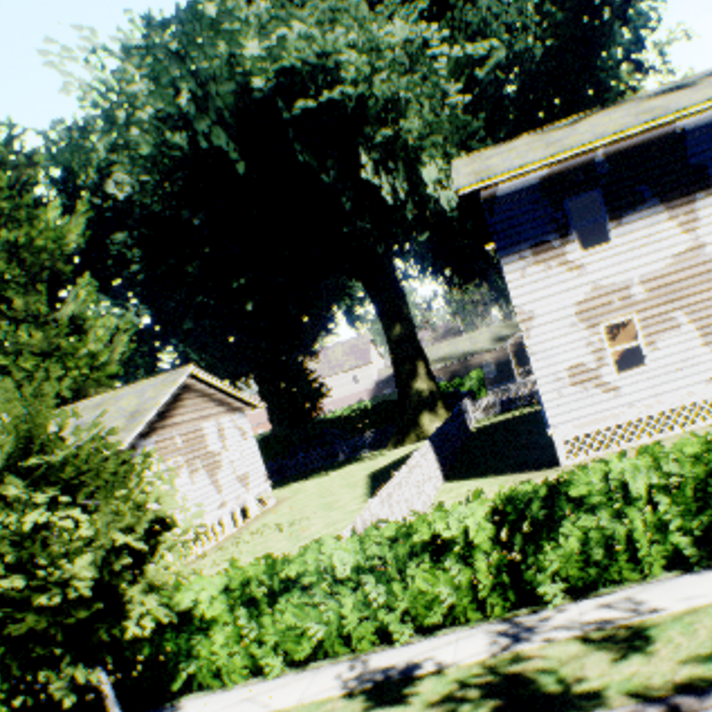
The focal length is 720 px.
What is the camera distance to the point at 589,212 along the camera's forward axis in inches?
955

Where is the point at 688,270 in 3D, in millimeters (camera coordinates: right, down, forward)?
(9030, -2249, 18937)

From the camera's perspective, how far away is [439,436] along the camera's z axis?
2599 cm

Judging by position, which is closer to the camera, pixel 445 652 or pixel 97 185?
pixel 445 652

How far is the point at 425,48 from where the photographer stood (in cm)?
3882

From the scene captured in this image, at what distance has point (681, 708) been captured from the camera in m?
6.31

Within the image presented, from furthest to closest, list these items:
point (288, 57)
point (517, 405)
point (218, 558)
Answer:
point (517, 405) → point (288, 57) → point (218, 558)

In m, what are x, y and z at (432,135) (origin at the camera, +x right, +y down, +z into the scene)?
(3.49, -9.30, 32.14)

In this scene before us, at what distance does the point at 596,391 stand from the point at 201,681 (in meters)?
12.8

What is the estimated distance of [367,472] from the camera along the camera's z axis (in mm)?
33914

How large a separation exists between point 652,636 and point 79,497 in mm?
7179

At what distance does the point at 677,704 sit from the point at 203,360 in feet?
211

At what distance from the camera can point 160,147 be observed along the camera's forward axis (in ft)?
109

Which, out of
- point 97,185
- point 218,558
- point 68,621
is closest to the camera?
point 68,621

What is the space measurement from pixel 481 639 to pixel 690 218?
46.2 ft

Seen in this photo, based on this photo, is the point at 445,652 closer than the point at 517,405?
Yes

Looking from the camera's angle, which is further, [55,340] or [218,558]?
[55,340]

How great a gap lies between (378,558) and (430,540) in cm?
134

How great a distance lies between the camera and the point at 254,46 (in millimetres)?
30616

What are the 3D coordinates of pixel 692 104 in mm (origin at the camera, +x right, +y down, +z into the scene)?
(8396, -6134, 17792)

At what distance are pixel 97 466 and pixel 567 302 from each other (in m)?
14.1

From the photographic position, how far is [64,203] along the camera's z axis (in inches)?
1382

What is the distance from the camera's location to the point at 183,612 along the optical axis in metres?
11.1
